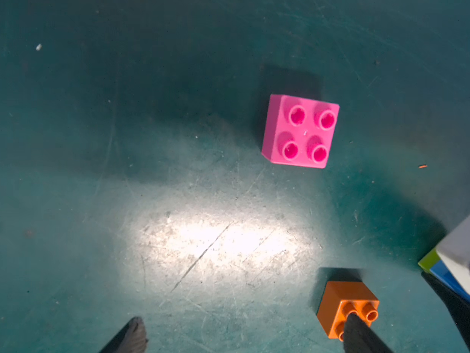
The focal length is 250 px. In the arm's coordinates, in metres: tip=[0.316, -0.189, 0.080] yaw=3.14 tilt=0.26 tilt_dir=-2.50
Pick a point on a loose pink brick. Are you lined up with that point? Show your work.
Loose pink brick: at (301, 131)
Where the gripper would land: (224, 219)
Gap right in the picture ≈ 0.039 m
Gap up in the picture ≈ 0.052 m
Picture right, in the arm's axes = (cos(yaw), sin(yaw)) = (cos(3.14), sin(3.14)) = (-1.000, 0.002)
Picture up, in the arm's axes = (-sin(yaw), cos(yaw)) = (-0.002, -1.000)
Move = gap right · picture right + gap up · picture up = 0.039 · (-1.000, 0.002) + 0.052 · (-0.002, -1.000) = (-0.039, -0.052) m
Goal = tip + move = (0.316, -0.189) + (-0.039, -0.052) = (0.277, -0.241) m
Distance to move = √((-0.039)² + (-0.052)²) = 0.065 m
Lined up (within 0.02 m)? 0.065 ≥ 0.02, so no
